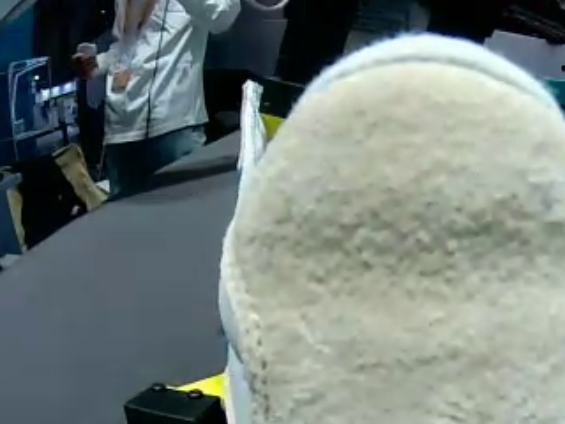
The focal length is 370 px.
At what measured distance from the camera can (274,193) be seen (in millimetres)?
54

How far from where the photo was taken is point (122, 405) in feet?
0.470

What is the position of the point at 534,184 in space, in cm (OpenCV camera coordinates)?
(3.4, -0.4, 4.3)

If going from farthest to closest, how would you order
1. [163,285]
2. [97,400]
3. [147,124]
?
1. [147,124]
2. [163,285]
3. [97,400]

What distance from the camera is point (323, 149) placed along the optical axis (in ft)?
0.166

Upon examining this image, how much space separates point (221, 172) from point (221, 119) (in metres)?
2.234

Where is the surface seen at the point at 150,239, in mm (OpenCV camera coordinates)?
(-116, 22, 313)

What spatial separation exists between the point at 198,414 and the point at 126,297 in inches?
6.99

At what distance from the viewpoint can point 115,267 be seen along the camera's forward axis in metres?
0.269

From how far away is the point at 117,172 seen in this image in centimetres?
121.4

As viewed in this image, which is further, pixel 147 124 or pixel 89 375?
pixel 147 124

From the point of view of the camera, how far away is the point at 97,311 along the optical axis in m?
0.215

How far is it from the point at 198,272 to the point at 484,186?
0.229m

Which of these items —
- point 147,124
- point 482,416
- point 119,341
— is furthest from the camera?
point 147,124

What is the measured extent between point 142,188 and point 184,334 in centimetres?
32.4

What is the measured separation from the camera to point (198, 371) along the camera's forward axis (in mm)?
163

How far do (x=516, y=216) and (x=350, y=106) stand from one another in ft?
0.090

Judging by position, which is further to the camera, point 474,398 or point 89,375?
point 89,375

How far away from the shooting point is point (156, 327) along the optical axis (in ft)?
0.646

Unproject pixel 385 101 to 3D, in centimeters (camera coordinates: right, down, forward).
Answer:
(1.3, -1.5, 4.7)

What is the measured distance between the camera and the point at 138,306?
218mm

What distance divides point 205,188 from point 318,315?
40.4 cm

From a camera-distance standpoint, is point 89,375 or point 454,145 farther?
point 89,375
